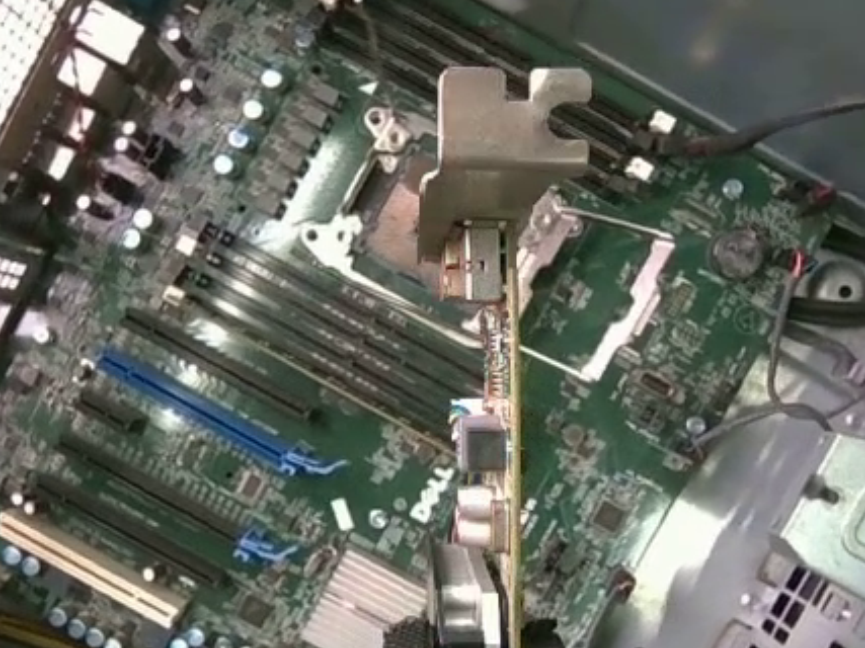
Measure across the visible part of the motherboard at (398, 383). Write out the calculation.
Physical size ≈ 28.4 cm
Endpoints: (71, 220), (664, 516)
Size in the image = √((664 − 71)² + (516 − 220)²) = 663 px
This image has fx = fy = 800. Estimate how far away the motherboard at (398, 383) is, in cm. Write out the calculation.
Depth = focal length × physical size ÷ size in the image = 800 × 28.4 ÷ 663 = 34.3 cm
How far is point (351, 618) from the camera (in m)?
0.336
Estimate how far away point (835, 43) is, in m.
0.239
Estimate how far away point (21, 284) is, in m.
0.332
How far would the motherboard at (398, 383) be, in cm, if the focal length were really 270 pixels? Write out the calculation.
Depth = focal length × physical size ÷ size in the image = 270 × 28.4 ÷ 663 = 11.6 cm
